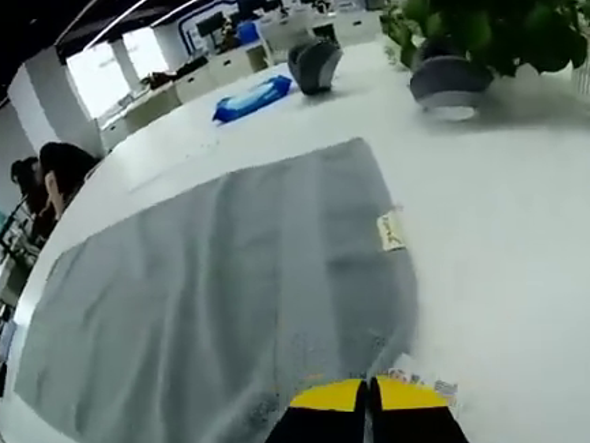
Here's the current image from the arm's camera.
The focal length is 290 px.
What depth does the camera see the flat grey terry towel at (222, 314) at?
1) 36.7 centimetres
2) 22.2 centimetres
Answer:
2
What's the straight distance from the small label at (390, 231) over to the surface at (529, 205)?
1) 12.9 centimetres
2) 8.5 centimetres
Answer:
1
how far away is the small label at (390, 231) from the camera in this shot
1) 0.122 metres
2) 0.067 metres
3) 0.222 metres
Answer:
3
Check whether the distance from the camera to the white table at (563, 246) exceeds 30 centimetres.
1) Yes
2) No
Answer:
2
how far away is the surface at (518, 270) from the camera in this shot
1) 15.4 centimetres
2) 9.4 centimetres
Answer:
1
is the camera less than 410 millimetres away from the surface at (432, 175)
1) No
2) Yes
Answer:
2
